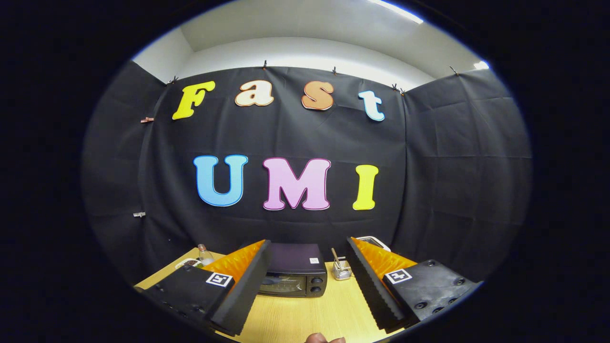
Q: I'm trying to tell which is farther from the camera, the shut toaster oven at (x=293, y=274) or the surface at (x=203, y=115).
A: When the shut toaster oven at (x=293, y=274) and the surface at (x=203, y=115) are compared by camera distance, the farther is the surface at (x=203, y=115).
Q: In this photo, does the surface at (x=312, y=226) lie less than 170 cm from the point the shot was taken from?
A: yes
Q: How far does the camera sit from the surface at (x=332, y=120)?
A: The range from the camera to the surface at (x=332, y=120) is 90.3 cm.
Q: Need to know if the surface at (x=188, y=165) is further from the camera than the surface at (x=297, y=85).
A: no
